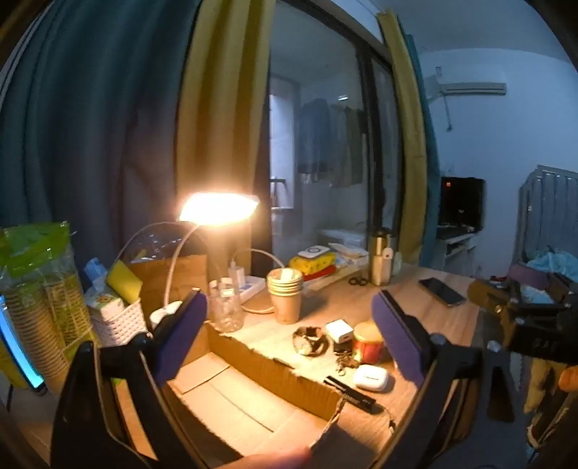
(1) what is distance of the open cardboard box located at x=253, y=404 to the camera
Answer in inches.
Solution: 9.4 inches
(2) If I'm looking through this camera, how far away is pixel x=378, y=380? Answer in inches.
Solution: 9.9 inches
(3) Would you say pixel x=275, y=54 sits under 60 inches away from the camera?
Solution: Yes
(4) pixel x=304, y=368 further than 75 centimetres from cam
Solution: No
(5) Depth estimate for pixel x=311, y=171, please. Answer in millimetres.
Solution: 1104 millimetres
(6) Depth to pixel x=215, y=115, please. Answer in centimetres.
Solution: 47.1 centimetres
